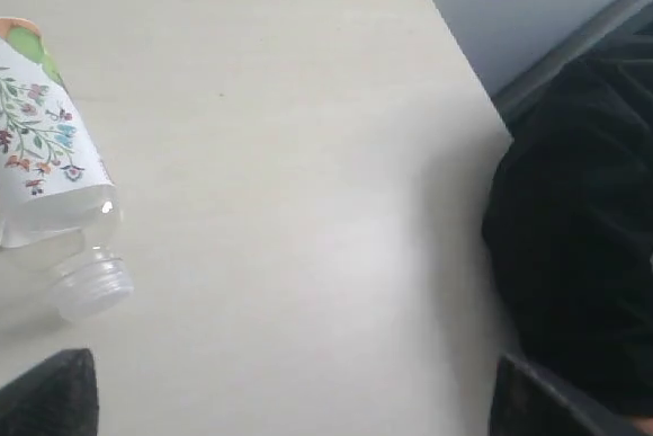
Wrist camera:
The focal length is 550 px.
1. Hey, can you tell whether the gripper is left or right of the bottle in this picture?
right
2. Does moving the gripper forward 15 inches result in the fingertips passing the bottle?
yes
